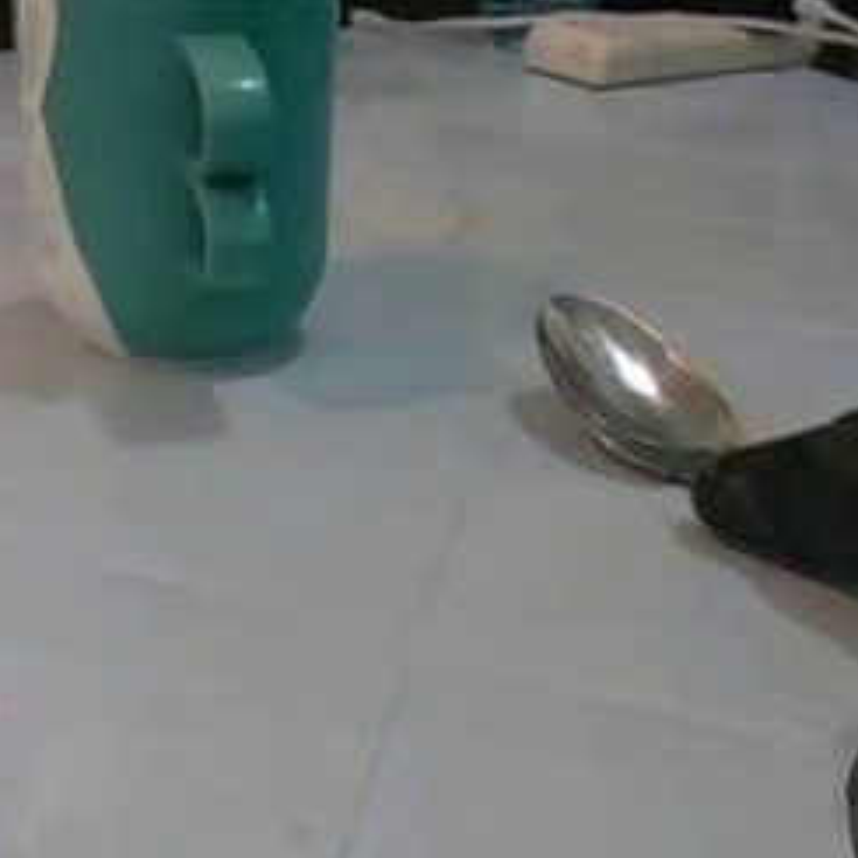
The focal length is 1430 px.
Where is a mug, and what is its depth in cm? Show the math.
Location: (197, 145)
Opposite edges: (26, 141), (331, 150)
Size in the image = sqrt((331 - 26)^2 + (150 - 141)^2) = 305 px
Real size ≈ 7.5 cm
Depth = focal length * real size / size in the image = 1430 * 7.5 / 305 = 35.2 cm
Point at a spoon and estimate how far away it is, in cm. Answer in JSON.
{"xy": [625, 379], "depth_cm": 33.7}
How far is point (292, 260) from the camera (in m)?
0.360
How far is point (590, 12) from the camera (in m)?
0.814
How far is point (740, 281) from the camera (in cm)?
46.7
